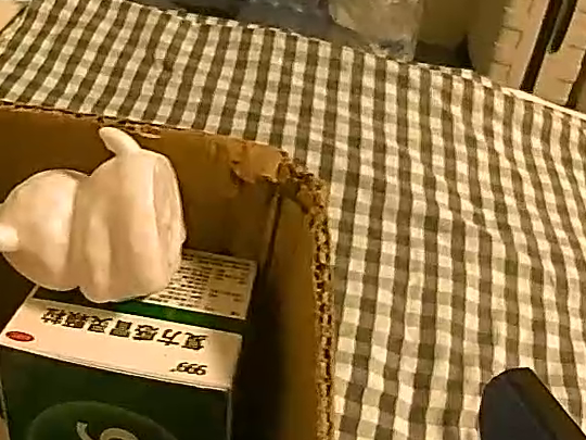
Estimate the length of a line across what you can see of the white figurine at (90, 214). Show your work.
Real size ≈ 5.6 cm
Endpoints: (26, 178), (179, 265)
Size in pixels = √((179 - 26)² + (265 - 178)²) = 176 px
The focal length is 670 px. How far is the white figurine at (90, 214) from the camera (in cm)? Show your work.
Depth = focal length × real size / size in pixels = 670 × 5.6 / 176 = 21.3 cm
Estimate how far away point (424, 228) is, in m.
0.402
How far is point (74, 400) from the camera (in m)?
0.198
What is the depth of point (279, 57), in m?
0.511
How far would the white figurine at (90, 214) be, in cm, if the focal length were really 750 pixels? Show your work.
Depth = focal length × real size / size in pixels = 750 × 5.6 / 176 = 23.9 cm
